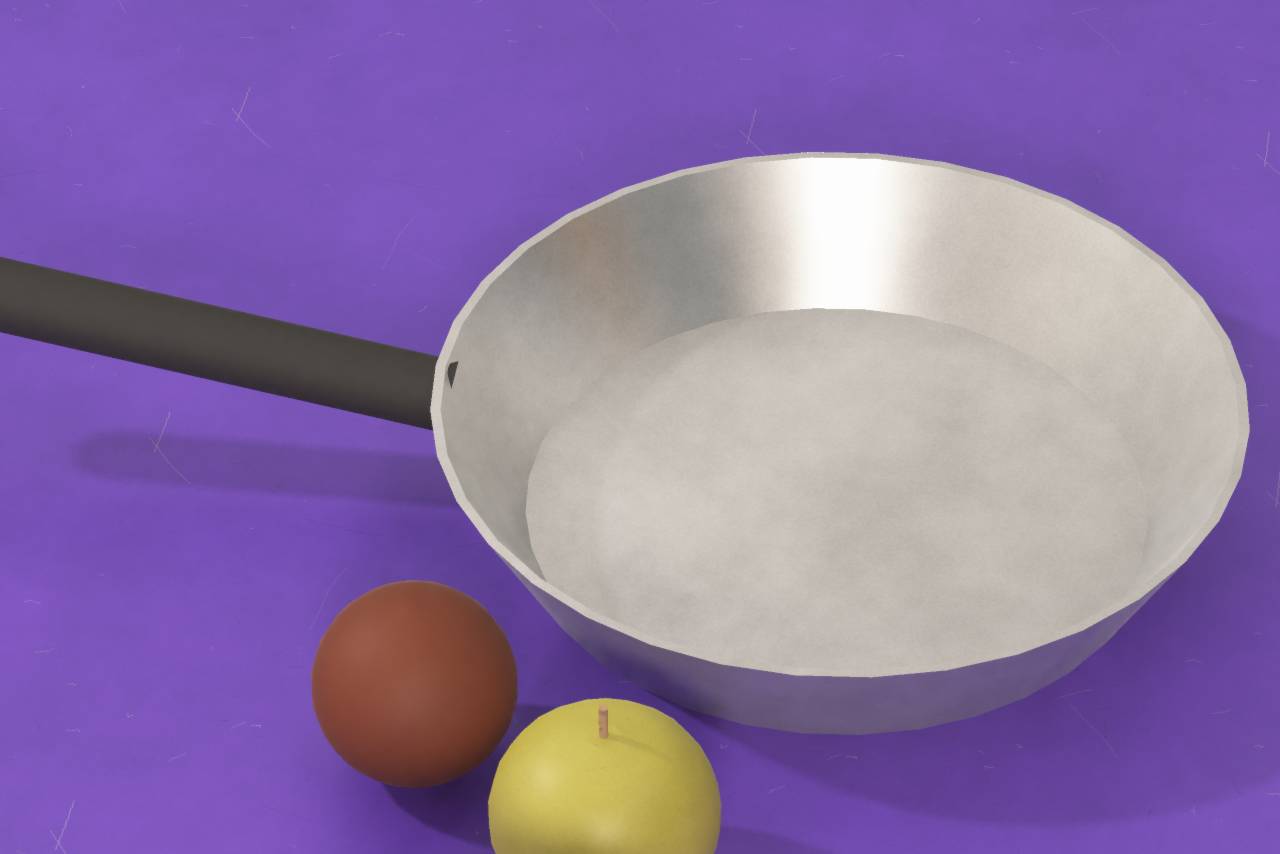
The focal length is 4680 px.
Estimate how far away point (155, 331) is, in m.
1.38
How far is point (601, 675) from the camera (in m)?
1.35
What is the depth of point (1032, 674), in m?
1.32
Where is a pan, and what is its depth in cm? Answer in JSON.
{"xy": [788, 427], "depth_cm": 142.6}
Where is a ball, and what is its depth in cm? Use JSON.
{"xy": [414, 684], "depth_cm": 127.5}
